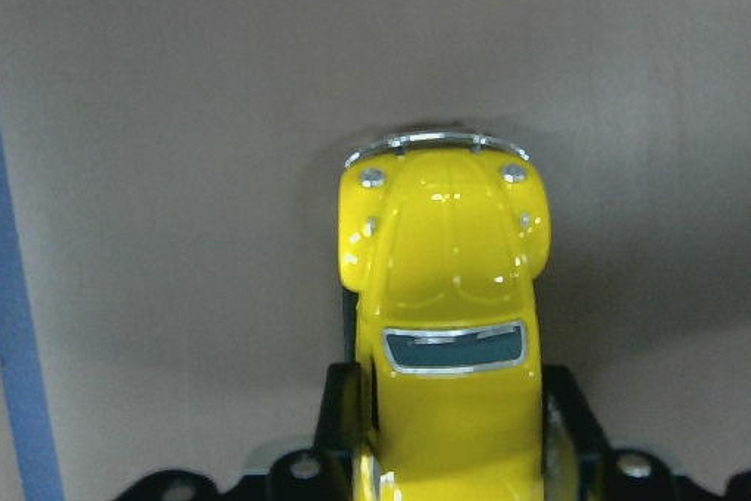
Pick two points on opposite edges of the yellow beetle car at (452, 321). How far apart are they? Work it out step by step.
Actual span ≈ 3.9 cm
Edges: (356, 321), (535, 321)
Span in pixels = 535 − 356 = 179 px
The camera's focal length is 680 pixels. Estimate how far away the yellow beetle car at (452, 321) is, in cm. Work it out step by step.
Distance = focal length × actual span / span in pixels = 680 × 3.9 / 179 = 14.8 cm
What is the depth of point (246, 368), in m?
0.175
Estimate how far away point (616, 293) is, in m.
0.178
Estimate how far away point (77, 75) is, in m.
0.163
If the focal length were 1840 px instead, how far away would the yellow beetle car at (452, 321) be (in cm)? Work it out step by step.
Distance = focal length × actual span / span in pixels = 1840 × 3.9 / 179 = 40.1 cm
